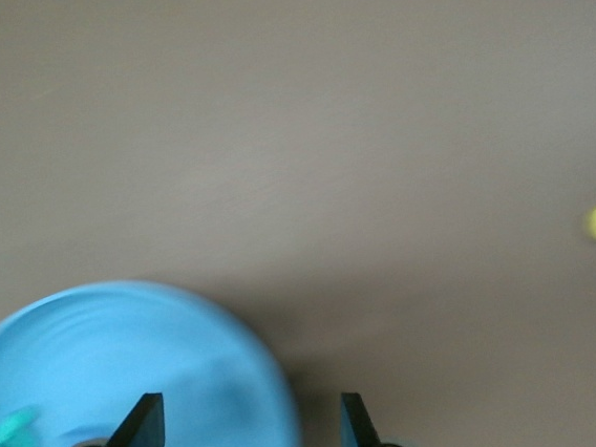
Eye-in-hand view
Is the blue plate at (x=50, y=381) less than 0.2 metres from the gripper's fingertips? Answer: Yep
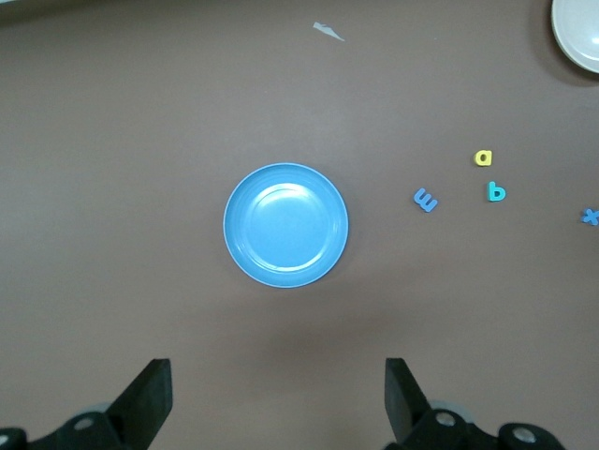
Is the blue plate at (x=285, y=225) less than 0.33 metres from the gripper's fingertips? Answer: Nope
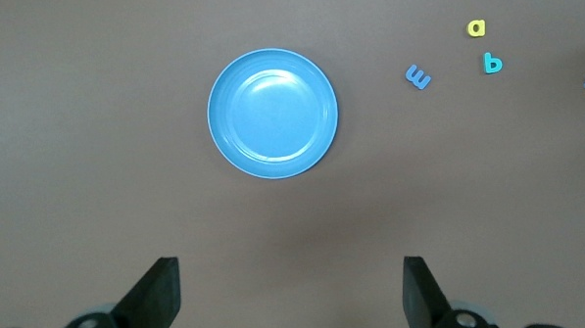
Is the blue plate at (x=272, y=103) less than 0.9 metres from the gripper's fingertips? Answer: Yep
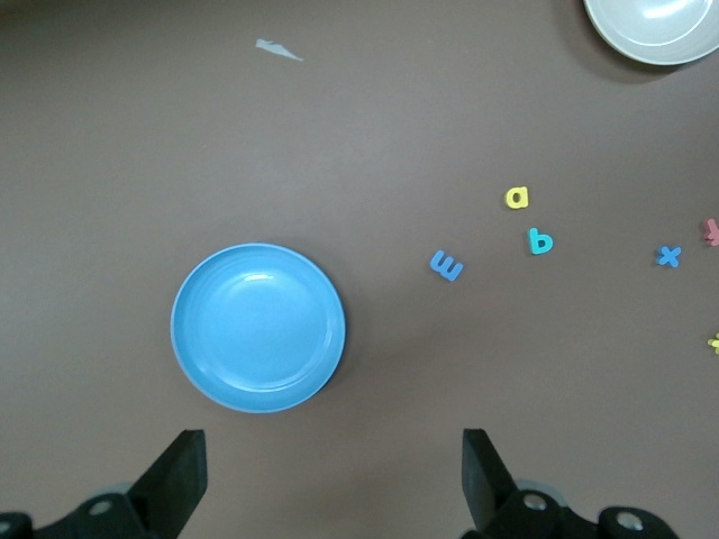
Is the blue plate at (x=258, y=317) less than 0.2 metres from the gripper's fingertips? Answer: Nope
